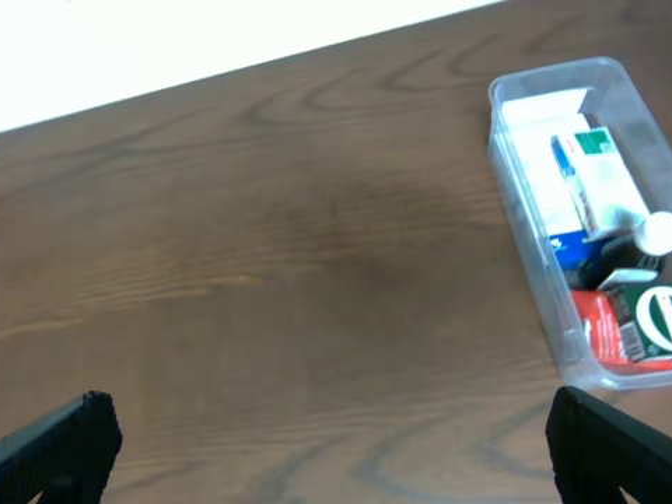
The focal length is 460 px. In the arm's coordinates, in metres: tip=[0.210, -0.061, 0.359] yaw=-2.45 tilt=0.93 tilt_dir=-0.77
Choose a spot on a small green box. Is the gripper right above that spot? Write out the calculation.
Small green box: pixel (661, 317)
Spot straight below the gripper: (374, 464)
Offset right in the picture ≈ 0.247 m
Offset up in the picture ≈ 0.110 m
Picture right, in the arm's axes = (cos(yaw), sin(yaw)) = (cos(-2.45), sin(-2.45)) = (-0.770, -0.638)
Picture up, in the arm's axes = (-sin(yaw), cos(yaw)) = (0.638, -0.770)
Move = offset right × picture right + offset up × picture up = 0.247 × (-0.770, -0.638) + 0.110 × (0.638, -0.770) = (-0.120, -0.242) m
Target = tip + move = (0.210, -0.061) + (-0.120, -0.242) = (0.090, -0.303) m
Length of the move = √((-0.120)² + (-0.242)²) = 0.270 m
Lined up (within 0.02 m)? 0.270 ≥ 0.02, so no
